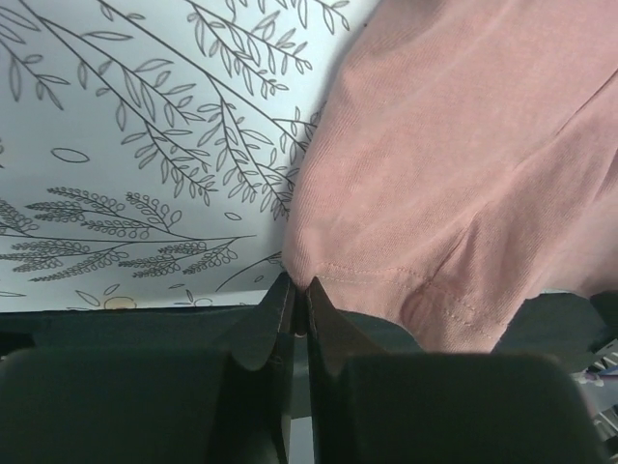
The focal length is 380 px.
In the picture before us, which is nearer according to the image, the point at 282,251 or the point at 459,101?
the point at 459,101

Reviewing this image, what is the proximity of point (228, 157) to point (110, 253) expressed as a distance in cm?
4.9

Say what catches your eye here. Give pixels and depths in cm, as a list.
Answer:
- pink cloth (463, 145): 12.6 cm

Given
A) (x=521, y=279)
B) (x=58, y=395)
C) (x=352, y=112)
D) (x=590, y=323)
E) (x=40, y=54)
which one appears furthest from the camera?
(x=590, y=323)

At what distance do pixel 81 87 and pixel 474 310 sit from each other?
155 millimetres

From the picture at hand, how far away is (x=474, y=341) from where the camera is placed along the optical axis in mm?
155

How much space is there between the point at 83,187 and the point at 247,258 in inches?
2.26

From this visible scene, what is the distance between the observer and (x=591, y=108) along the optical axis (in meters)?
0.13

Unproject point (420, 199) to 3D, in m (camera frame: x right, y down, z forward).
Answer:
(0.044, -0.013, 0.139)

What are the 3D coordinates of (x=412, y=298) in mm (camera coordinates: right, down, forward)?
(50, 28, 171)

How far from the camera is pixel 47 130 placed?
88 millimetres

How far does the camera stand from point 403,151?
0.12m

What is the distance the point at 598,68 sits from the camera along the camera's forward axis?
0.12 metres

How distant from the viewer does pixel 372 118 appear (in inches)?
4.26

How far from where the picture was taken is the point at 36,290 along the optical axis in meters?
0.12

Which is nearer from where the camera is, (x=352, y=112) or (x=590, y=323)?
(x=352, y=112)

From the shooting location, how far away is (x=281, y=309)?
0.10 meters
